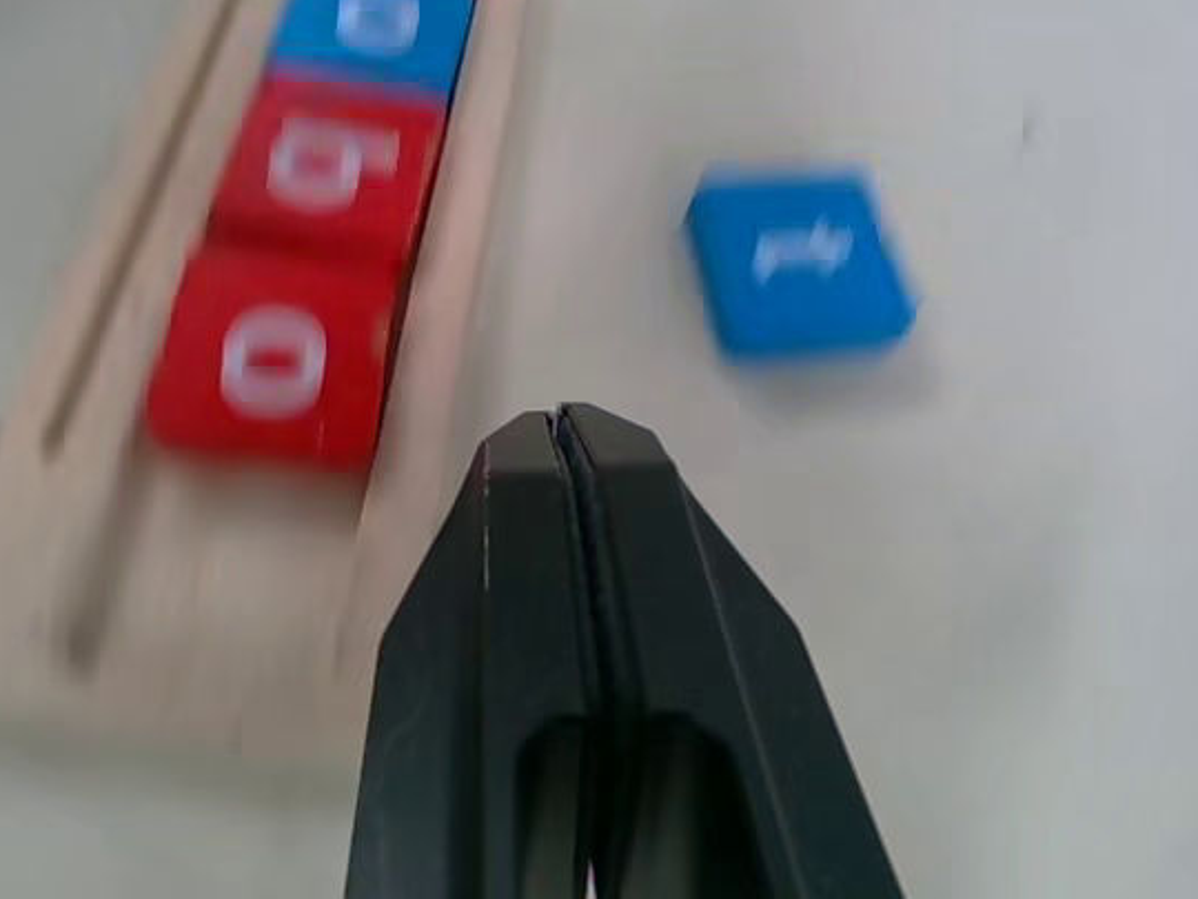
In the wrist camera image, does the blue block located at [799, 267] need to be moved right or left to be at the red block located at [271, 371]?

left

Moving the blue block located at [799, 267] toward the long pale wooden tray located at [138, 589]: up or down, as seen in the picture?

down

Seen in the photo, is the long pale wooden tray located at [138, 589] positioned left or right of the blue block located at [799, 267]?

left

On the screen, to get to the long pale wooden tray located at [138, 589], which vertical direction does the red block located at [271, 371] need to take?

down

